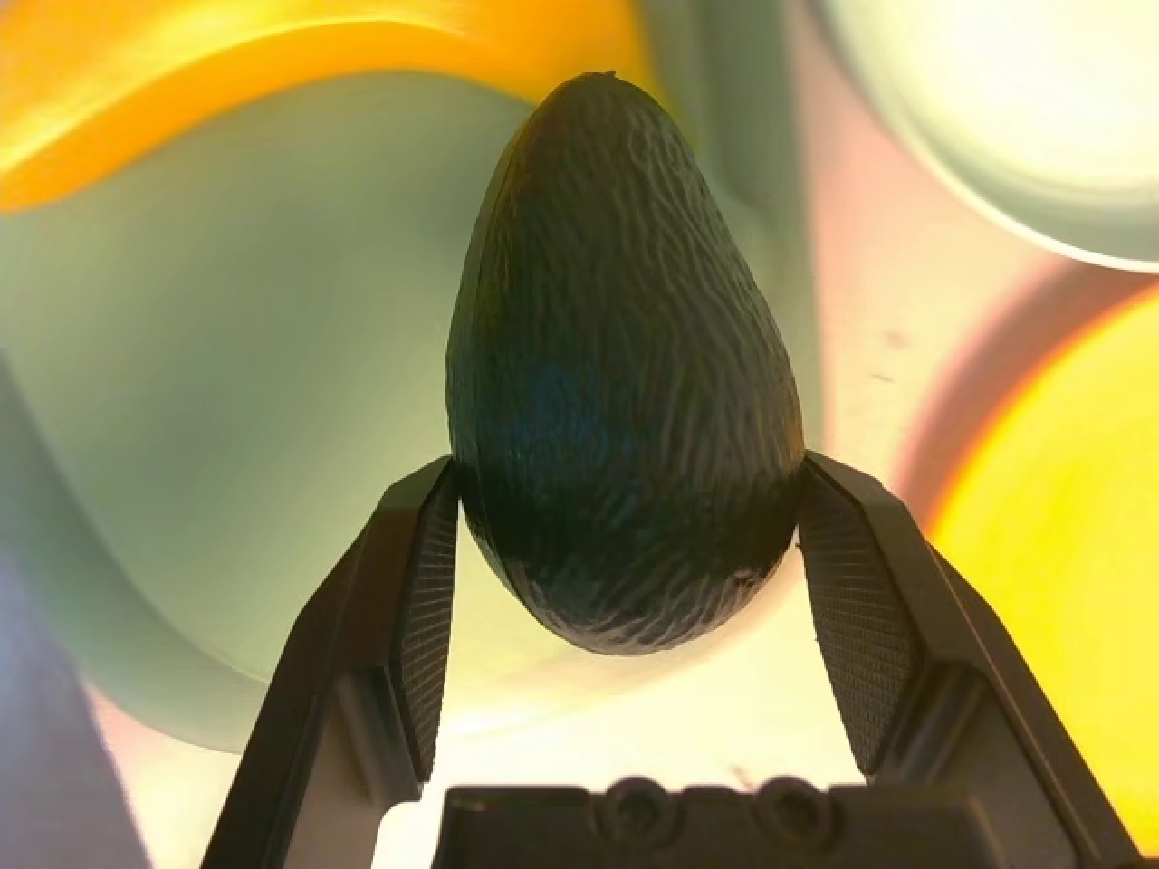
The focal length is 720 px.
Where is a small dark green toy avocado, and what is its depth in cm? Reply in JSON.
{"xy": [625, 411], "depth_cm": 10.1}
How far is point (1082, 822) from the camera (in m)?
0.069
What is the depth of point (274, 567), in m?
0.188
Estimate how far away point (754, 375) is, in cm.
10.9
